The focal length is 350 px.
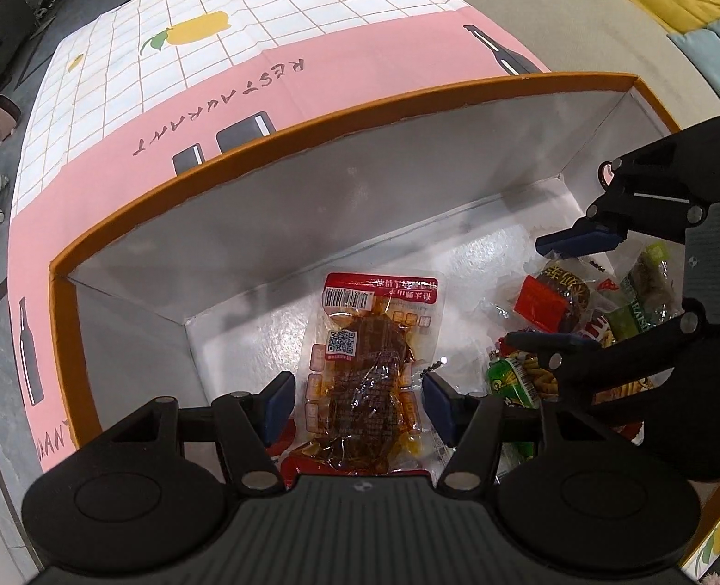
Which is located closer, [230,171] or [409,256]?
[230,171]

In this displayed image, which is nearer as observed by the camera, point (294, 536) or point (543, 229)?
point (294, 536)

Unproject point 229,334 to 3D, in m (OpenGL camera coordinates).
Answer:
(-0.077, -0.024, -0.192)

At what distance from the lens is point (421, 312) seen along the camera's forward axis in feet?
0.61

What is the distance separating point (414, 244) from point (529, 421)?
137 millimetres

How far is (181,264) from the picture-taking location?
0.13 metres

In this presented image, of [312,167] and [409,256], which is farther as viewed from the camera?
[409,256]

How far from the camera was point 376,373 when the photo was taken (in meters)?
0.15

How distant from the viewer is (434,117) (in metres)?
0.11

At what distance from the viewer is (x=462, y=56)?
258 millimetres

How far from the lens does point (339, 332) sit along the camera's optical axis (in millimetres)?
169

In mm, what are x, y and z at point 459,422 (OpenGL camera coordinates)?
(31, -41, -100)

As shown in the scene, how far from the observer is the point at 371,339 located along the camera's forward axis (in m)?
0.17

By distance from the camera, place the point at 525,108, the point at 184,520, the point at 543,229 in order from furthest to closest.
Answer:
the point at 543,229 > the point at 525,108 > the point at 184,520

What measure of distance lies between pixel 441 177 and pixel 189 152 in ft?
0.63

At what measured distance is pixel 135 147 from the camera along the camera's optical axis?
0.23 meters

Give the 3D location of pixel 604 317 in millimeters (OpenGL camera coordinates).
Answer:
(138, -14, -159)

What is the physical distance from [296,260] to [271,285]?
2.4cm

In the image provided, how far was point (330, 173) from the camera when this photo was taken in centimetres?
12.4

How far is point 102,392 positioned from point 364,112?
0.431 feet

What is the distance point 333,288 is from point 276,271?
33 millimetres

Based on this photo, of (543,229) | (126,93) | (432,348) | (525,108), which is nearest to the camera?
(525,108)

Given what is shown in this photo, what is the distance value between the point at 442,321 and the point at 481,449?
128 mm
